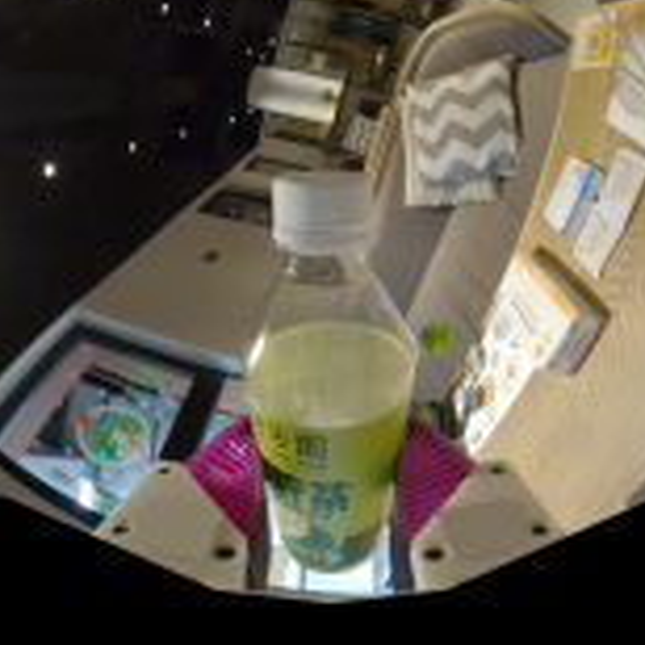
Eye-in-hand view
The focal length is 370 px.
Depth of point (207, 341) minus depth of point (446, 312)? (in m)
0.82
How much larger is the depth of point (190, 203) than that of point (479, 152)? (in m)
2.77
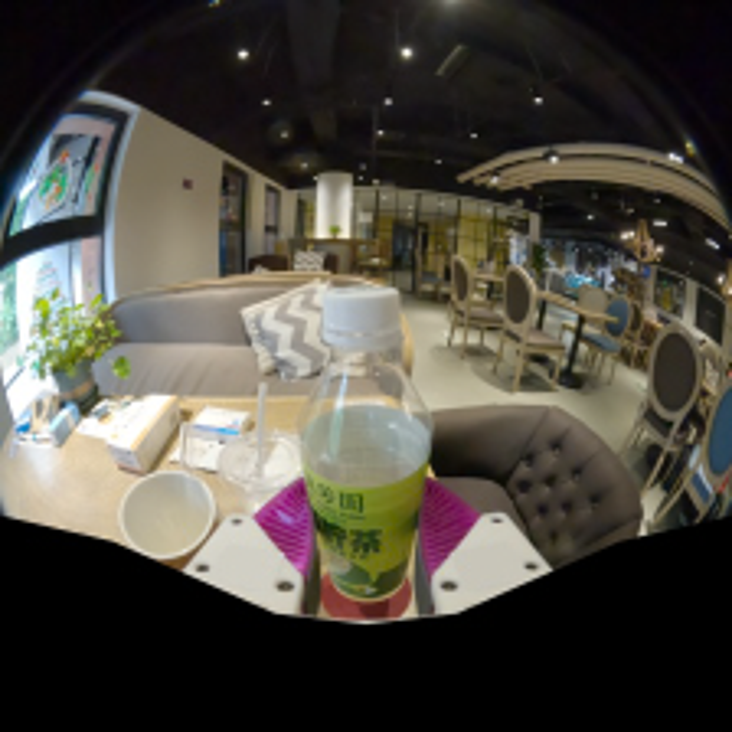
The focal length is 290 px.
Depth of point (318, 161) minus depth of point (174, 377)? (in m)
3.06
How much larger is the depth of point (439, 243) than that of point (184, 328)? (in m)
4.41
